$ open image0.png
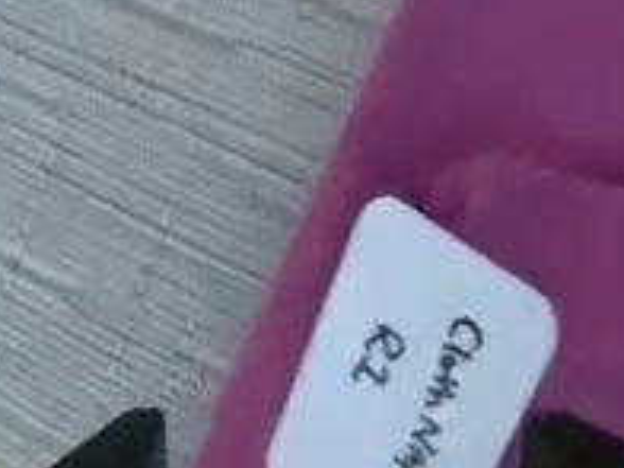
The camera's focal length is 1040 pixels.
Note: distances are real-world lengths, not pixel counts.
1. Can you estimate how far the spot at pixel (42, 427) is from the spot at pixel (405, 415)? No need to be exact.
7 centimetres.
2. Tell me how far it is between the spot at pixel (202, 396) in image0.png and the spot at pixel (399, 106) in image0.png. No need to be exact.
6 centimetres.
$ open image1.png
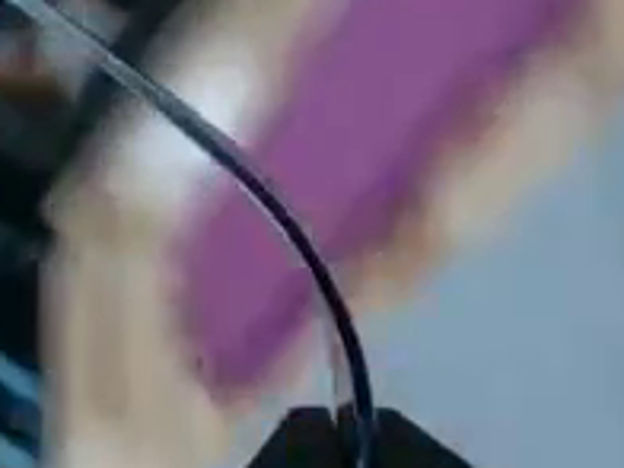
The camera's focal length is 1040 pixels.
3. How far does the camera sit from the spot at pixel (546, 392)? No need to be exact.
32 centimetres.
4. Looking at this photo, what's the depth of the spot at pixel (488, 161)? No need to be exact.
39 centimetres.
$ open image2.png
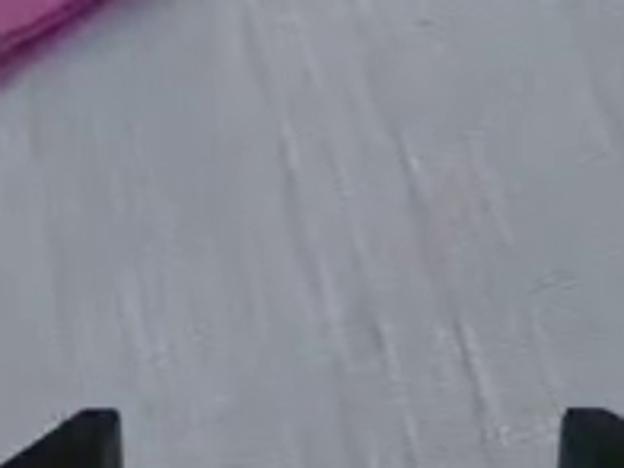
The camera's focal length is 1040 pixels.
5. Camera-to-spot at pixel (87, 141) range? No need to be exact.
33 centimetres.
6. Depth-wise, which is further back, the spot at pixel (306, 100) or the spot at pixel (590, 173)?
The spot at pixel (306, 100).
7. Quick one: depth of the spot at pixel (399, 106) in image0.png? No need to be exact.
15 centimetres.
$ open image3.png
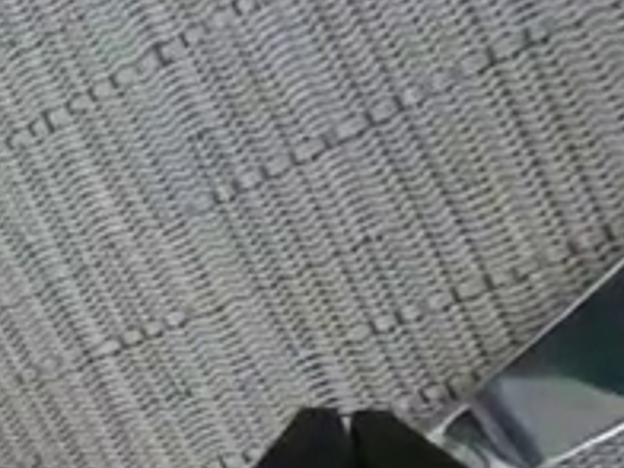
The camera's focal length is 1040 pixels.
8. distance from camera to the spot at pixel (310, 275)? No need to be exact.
14 centimetres.
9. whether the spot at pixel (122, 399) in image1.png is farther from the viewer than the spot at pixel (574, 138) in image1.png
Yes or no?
Yes.
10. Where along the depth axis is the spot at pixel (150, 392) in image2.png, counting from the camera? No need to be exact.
29 centimetres.
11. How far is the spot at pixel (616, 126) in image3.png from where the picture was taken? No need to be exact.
12 centimetres.
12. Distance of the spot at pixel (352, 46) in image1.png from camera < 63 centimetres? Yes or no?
Yes.
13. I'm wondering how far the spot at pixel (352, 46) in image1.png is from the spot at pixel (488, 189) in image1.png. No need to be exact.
15 centimetres.
